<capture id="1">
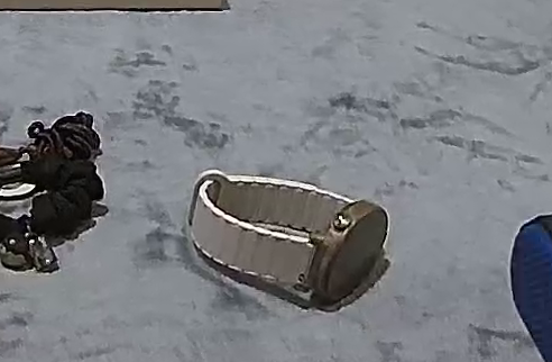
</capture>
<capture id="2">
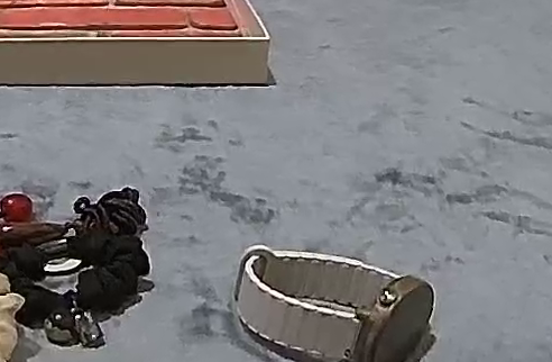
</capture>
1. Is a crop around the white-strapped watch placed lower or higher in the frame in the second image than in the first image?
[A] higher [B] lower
B
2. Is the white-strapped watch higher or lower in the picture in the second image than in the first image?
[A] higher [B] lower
B
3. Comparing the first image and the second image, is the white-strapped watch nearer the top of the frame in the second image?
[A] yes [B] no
B
